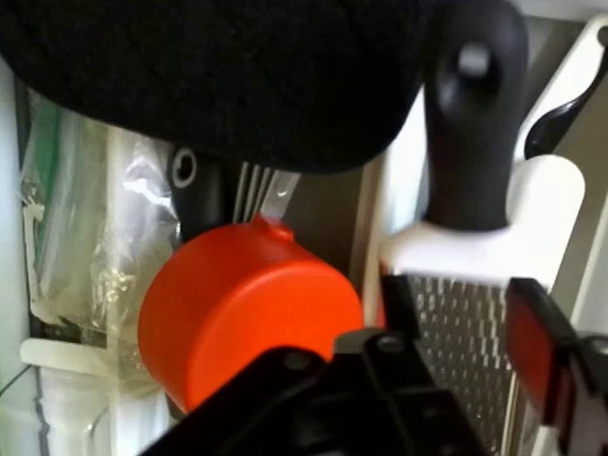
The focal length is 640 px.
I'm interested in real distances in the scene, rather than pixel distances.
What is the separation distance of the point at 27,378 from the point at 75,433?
0.04m

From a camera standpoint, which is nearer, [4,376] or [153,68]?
[153,68]

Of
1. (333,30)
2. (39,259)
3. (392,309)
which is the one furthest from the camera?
(39,259)

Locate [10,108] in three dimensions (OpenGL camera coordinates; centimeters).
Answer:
(-13.7, 5.6, -31.0)

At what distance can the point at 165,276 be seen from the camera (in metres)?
0.27

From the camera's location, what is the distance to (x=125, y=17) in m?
0.22

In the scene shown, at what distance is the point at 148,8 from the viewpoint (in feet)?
0.72

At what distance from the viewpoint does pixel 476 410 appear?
185 millimetres

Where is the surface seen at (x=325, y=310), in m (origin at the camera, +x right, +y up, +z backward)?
(0.009, -0.034, -0.263)

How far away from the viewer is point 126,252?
286 millimetres

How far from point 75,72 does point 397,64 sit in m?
0.11

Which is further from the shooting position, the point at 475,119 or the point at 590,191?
the point at 590,191

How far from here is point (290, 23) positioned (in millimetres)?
212

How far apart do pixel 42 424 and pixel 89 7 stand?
243 millimetres

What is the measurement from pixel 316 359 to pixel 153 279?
17.1 cm

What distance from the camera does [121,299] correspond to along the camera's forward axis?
294 mm

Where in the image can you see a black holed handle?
[474, 139]

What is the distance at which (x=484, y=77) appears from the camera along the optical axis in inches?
6.81

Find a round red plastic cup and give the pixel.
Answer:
[248,309]
